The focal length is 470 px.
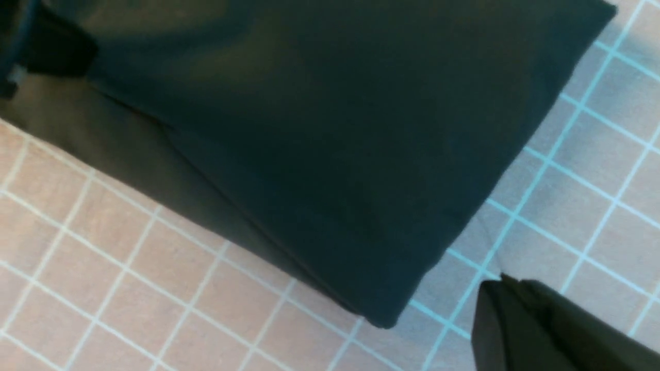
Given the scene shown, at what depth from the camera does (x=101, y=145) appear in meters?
0.288

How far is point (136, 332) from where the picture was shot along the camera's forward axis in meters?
0.298

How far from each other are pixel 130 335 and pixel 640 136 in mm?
338

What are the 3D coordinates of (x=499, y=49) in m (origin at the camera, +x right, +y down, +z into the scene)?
(0.100, -0.083, 0.275)

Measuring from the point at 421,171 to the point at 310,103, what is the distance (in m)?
0.077

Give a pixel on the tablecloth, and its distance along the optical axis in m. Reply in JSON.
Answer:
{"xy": [129, 268], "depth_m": 0.297}

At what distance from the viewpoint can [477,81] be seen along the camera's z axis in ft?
0.903

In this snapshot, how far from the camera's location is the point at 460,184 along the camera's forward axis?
277mm

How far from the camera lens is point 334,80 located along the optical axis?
0.276m

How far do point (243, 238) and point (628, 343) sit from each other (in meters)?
0.226

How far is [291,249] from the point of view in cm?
28.1

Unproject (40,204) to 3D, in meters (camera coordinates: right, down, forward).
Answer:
(-0.182, 0.009, 0.297)

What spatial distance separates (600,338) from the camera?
0.298ft

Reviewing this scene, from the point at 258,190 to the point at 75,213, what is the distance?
0.120 meters

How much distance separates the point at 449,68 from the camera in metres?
0.275
